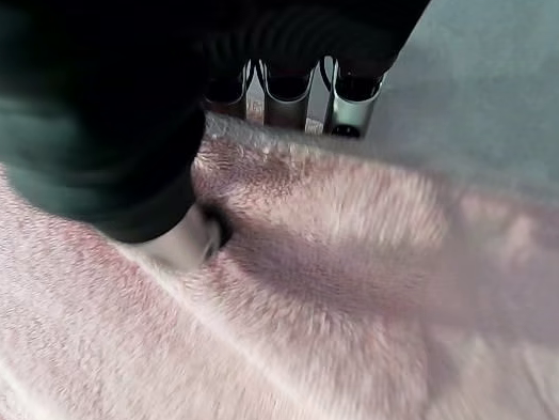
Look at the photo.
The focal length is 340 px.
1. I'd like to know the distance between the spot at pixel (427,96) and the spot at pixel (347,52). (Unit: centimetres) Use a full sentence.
The real-world distance between the spot at pixel (427,96) and the spot at pixel (347,52) is approximately 12.3 centimetres.
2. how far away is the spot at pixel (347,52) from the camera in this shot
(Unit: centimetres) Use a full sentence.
The estimated depth of the spot at pixel (347,52) from the camera is 8.7 centimetres.
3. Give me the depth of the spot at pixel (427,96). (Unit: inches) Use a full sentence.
The z-distance from the camera to the spot at pixel (427,96) is 7.5 inches.
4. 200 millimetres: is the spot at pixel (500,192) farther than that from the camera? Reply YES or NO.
NO
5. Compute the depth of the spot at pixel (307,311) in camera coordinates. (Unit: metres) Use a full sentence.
From the viewpoint of this photo, the spot at pixel (307,311) is 0.098 metres away.
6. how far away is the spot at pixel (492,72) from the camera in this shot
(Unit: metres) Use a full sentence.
Relative to the camera, the spot at pixel (492,72) sits at a depth of 0.191 metres.
